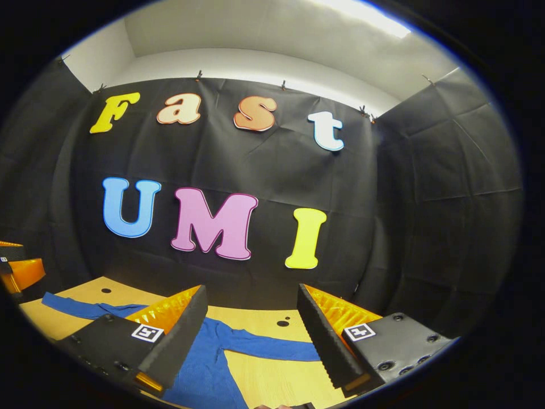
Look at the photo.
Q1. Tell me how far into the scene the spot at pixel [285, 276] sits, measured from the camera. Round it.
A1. ~74 cm

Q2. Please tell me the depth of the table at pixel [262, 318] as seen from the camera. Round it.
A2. ~64 cm

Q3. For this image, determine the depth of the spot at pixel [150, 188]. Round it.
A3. ~64 cm

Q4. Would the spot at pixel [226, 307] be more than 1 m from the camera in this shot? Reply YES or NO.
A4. NO

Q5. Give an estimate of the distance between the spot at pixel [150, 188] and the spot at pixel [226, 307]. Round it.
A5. ~70 cm

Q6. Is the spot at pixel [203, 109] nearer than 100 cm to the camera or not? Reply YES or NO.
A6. YES

